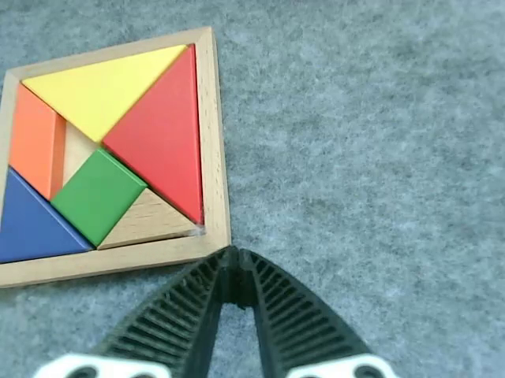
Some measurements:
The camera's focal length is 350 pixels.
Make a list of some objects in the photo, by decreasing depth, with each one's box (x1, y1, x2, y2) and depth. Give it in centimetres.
1. yellow triangle block: [22, 45, 186, 143], 17.7 cm
2. orange parallelogram block: [9, 84, 66, 200], 17.4 cm
3. wooden puzzle tray: [0, 28, 230, 287], 16.5 cm
4. red triangle block: [103, 45, 204, 224], 16.4 cm
5. blue triangle block: [0, 168, 92, 263], 16.2 cm
6. green square block: [51, 149, 147, 246], 16.1 cm
7. yellow triangle block: [98, 189, 198, 250], 15.2 cm

